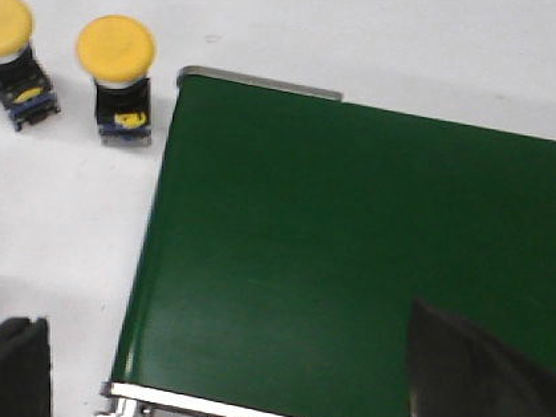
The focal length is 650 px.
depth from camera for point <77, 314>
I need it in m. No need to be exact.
~0.33 m

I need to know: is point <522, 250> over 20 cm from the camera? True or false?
true

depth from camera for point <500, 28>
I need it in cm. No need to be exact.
~44 cm

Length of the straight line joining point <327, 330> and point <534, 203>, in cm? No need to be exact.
~12 cm

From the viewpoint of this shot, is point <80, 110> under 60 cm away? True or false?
true

